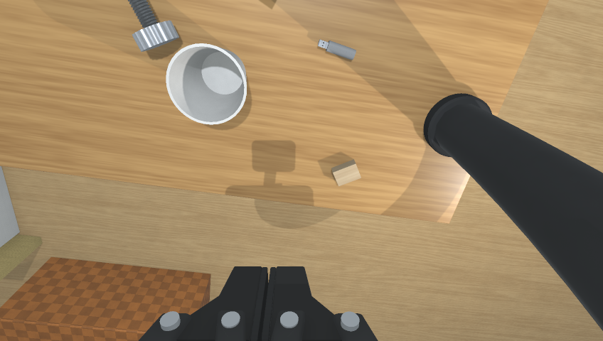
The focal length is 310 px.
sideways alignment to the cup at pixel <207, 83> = Left 116 millimetres
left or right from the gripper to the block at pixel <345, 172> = Right
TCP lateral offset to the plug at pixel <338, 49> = Right 57 millimetres
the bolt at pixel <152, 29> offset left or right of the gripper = Left 157 millimetres
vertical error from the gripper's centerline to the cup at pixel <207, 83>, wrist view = Up 7 millimetres
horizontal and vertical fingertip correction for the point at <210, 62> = Left 108 millimetres, up 35 millimetres
